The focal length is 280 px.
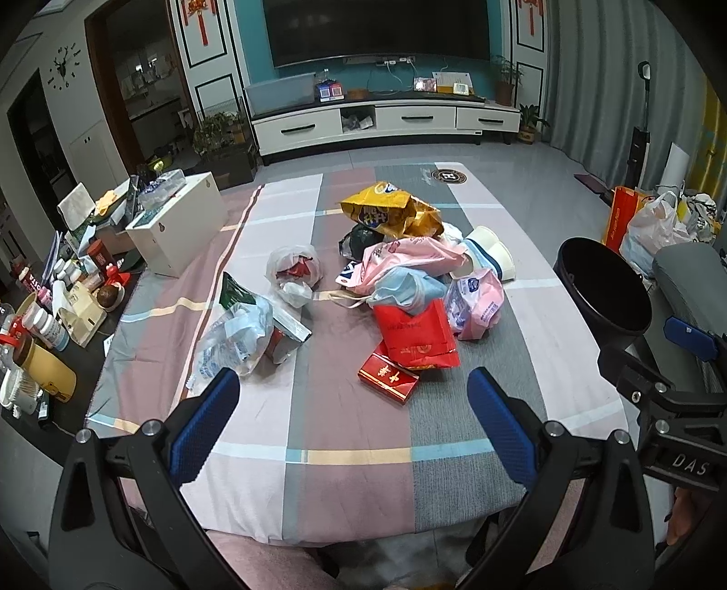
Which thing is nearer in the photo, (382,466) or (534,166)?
(382,466)

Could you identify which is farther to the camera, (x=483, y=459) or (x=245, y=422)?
(x=245, y=422)

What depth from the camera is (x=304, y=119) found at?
1614 mm

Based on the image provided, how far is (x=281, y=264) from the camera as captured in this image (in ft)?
1.14

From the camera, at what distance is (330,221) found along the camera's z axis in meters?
0.50

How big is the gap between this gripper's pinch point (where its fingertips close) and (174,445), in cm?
8.8

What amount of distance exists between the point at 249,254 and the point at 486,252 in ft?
1.25

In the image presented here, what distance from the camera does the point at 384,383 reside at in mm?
265

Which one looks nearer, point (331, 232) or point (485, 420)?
point (485, 420)

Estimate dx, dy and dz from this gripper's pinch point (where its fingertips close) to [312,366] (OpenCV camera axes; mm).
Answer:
(-45, 51, 178)

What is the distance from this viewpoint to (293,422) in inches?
10.45

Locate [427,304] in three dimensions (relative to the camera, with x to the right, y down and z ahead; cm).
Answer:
(7.5, 1.3, 27.2)

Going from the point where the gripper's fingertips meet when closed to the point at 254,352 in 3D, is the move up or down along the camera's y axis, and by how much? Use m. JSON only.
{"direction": "down", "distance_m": 0.027}

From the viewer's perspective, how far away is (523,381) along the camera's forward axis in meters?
0.26

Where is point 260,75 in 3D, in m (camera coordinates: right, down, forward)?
(-0.689, -1.619, 1.534)

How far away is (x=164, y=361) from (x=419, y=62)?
2.35m

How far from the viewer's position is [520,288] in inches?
13.76

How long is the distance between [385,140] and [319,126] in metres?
0.49

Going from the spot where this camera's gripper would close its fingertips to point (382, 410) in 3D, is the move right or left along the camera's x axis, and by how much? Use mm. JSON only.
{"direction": "right", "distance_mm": 31}

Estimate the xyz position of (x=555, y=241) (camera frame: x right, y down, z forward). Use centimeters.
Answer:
(94.1, -23.2, 102.7)

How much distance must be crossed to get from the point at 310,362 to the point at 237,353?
3.32 inches

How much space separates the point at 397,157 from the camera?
1.69 m

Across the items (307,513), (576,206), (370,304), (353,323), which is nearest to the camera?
(307,513)

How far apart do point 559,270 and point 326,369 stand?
38.0 cm

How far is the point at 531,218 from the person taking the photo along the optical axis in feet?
3.77

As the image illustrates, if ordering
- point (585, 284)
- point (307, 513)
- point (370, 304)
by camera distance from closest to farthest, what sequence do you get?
point (307, 513) < point (370, 304) < point (585, 284)

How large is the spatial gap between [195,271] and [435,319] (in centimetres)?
40.4
